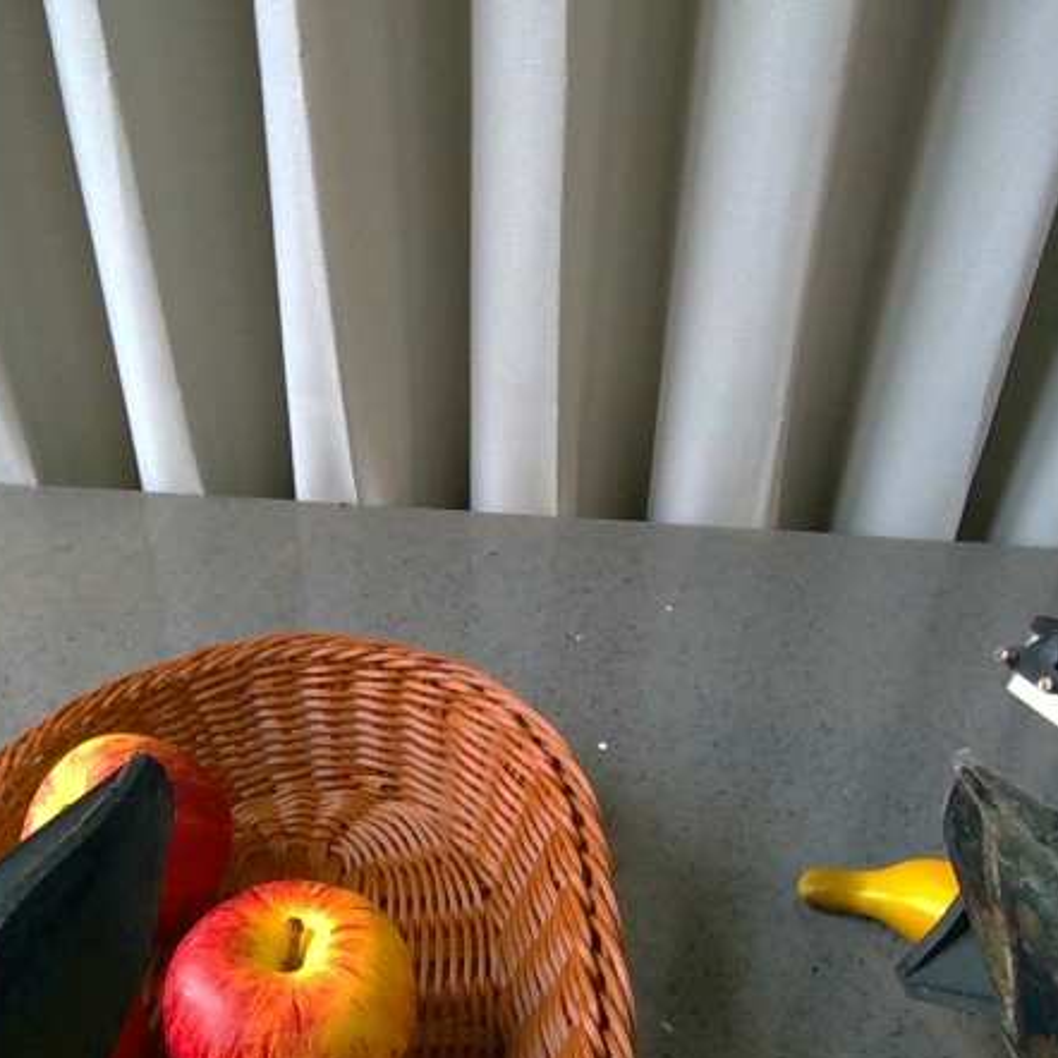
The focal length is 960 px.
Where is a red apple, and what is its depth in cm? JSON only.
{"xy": [290, 987], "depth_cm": 26.0}
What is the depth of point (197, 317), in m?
0.640
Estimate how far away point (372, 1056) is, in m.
0.261
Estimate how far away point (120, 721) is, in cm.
39.2
